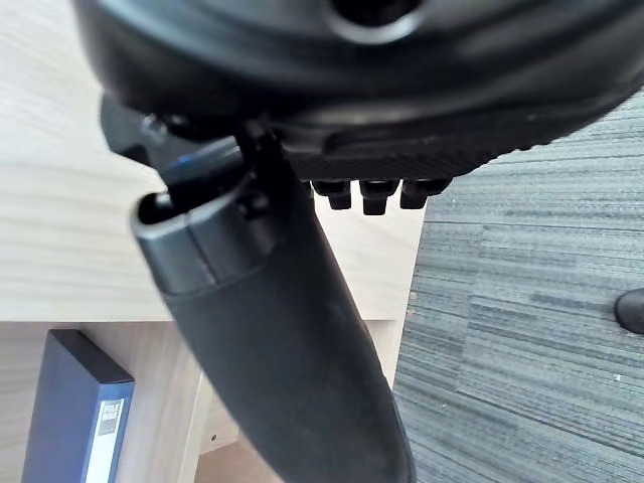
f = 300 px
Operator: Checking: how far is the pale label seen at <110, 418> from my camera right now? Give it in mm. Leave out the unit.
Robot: 329
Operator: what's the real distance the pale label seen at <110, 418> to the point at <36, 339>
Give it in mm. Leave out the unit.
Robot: 223
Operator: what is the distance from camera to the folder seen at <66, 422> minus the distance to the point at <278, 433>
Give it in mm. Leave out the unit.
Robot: 285
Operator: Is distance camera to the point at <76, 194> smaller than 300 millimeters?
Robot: yes
